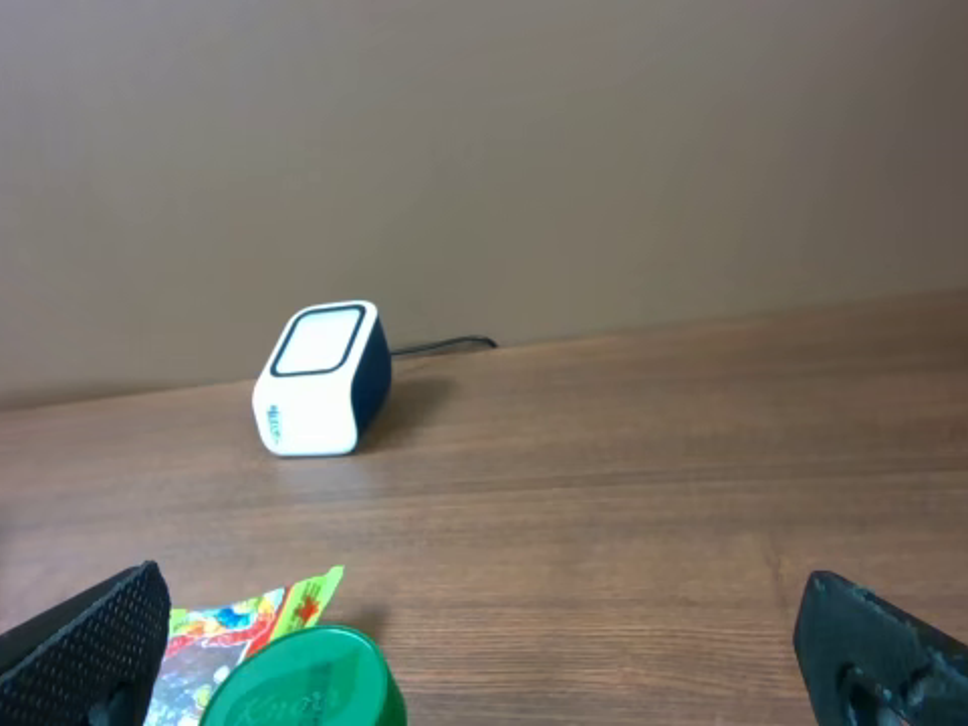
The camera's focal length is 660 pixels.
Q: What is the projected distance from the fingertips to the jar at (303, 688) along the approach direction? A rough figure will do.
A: That'd be 8 centimetres.
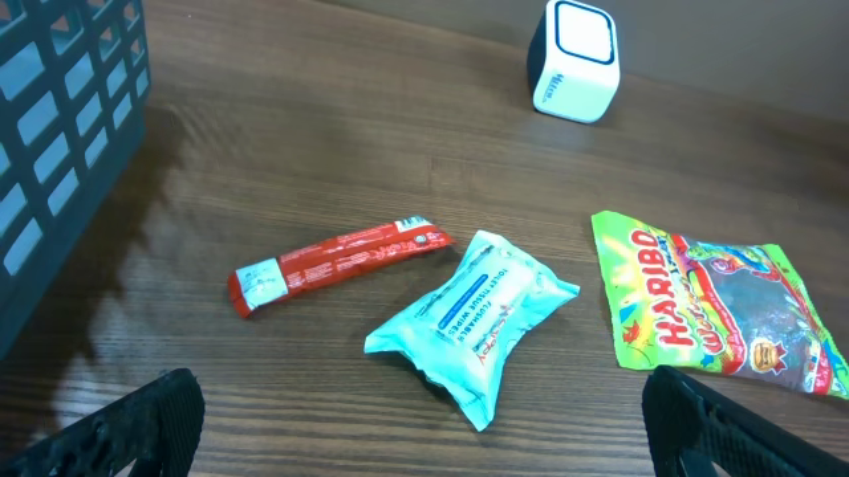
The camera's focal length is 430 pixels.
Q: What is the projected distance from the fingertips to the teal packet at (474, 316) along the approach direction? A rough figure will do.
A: That'd be 14 centimetres.
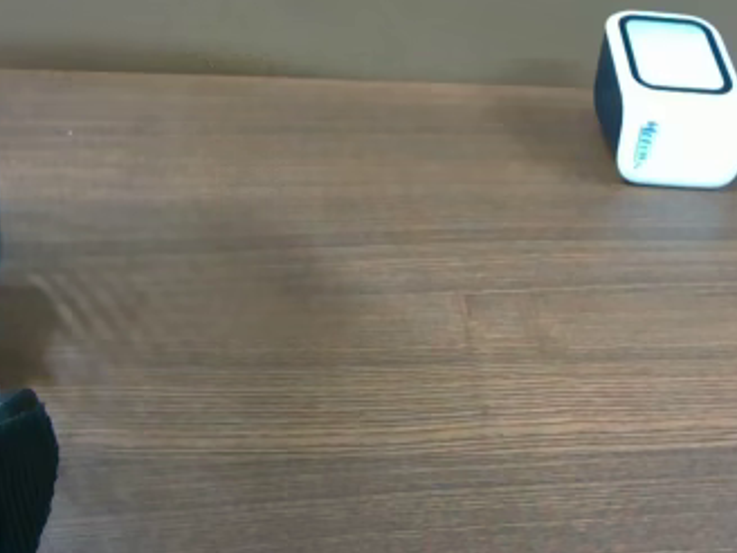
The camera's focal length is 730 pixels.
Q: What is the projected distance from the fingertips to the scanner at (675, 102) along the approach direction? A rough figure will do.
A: That'd be 38 centimetres.
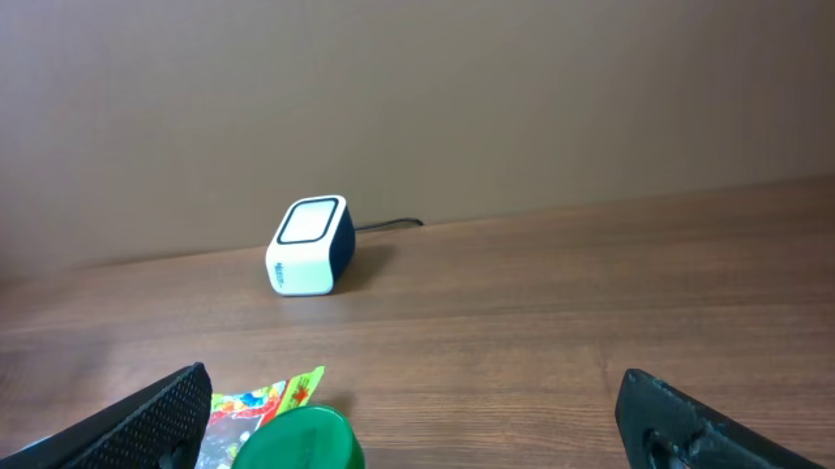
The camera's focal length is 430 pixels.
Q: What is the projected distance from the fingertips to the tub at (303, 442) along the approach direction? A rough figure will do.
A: That'd be 8 centimetres.
